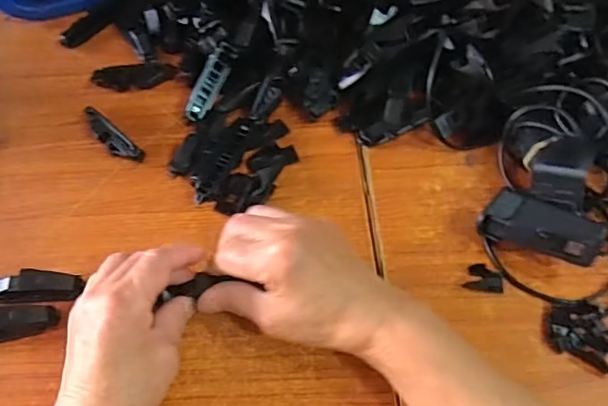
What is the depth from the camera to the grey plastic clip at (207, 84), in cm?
47.9
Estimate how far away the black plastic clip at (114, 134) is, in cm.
47.1
